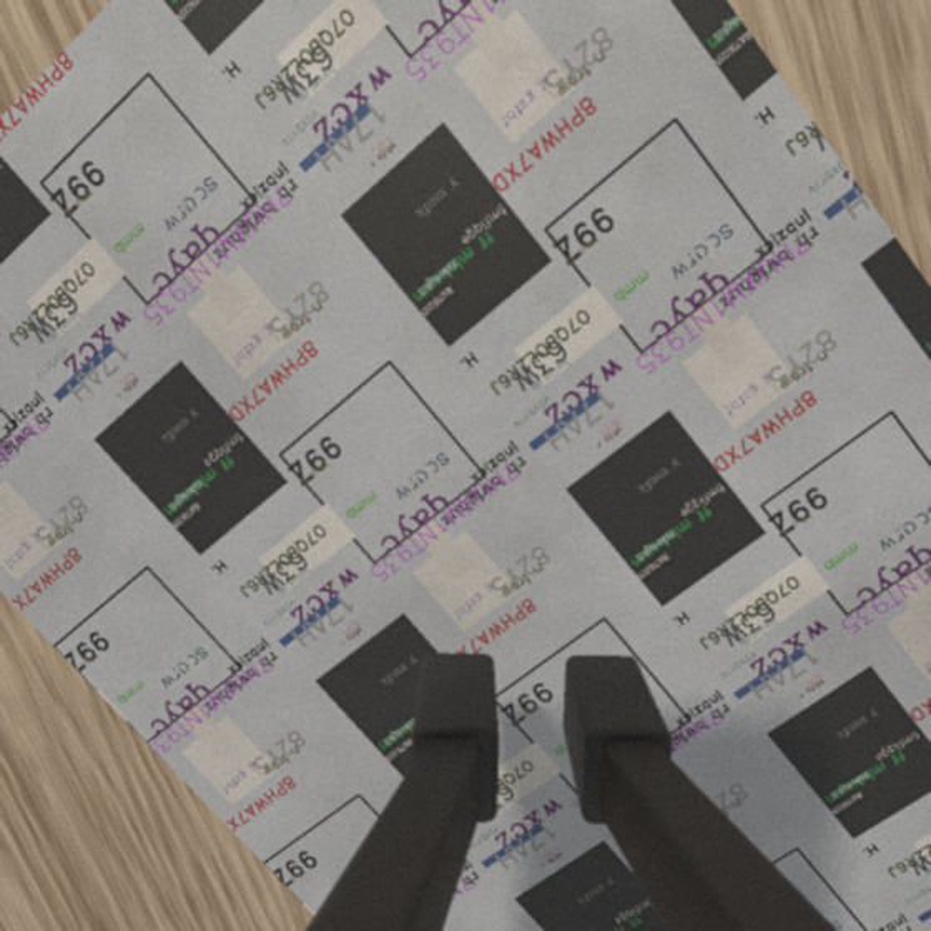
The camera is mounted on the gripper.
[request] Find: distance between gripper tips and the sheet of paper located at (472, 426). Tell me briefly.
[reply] approx 7.2 cm
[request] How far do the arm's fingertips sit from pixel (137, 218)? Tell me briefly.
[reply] I'd put it at 13.1 cm.
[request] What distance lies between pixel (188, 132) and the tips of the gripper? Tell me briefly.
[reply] I estimate 13.5 cm.
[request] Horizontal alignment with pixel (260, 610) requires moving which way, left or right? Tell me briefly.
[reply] Going by the photo, left.
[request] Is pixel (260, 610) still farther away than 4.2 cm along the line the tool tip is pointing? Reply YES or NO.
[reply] YES
